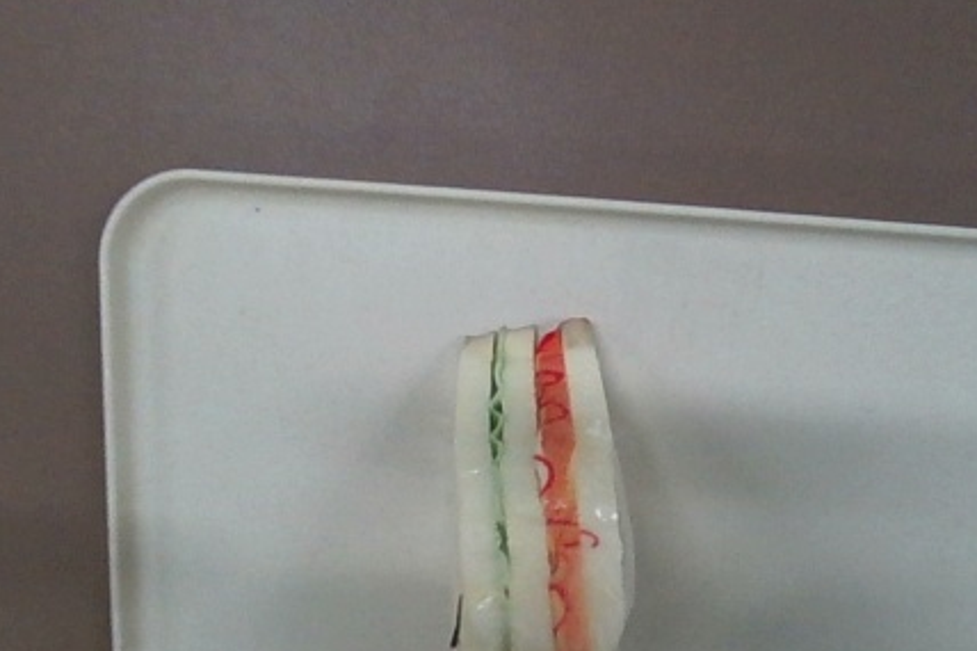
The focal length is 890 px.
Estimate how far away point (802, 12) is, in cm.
28.9
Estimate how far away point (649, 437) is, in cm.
32.4
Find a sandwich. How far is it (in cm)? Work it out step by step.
Position in the image: (535, 560)
Opposite edges: (458, 551), (631, 553)
Size in pixels = √((631 − 458)² + (553 − 551)²) = 173 px
Actual size ≈ 5.0 cm
Distance from the camera = focal length × actual size ÷ size in pixels = 890 × 5.0 ÷ 173 = 25.7 cm
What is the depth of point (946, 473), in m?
0.321
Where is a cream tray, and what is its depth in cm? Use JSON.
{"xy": [859, 535], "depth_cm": 32.8}
